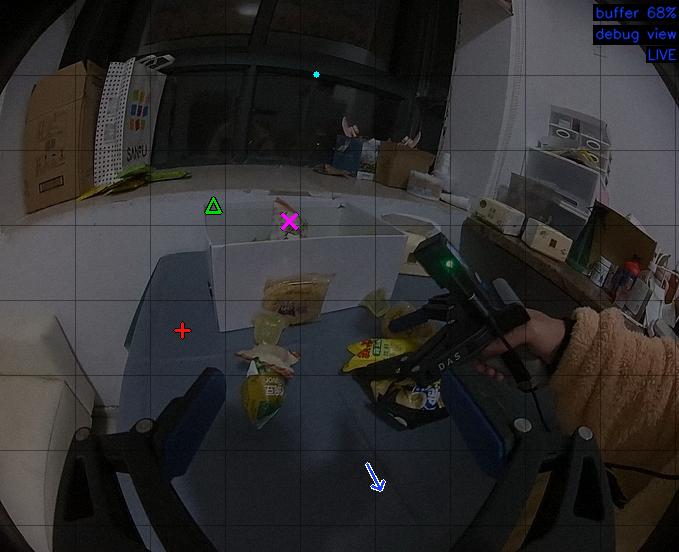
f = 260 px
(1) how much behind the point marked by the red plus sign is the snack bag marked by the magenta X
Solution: 0.078m
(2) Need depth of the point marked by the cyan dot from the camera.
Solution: 0.775m
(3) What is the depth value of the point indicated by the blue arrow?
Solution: 0.180m
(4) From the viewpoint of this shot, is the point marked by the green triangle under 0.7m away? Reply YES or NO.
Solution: YES
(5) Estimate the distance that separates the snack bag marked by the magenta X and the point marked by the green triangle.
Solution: 0.154m
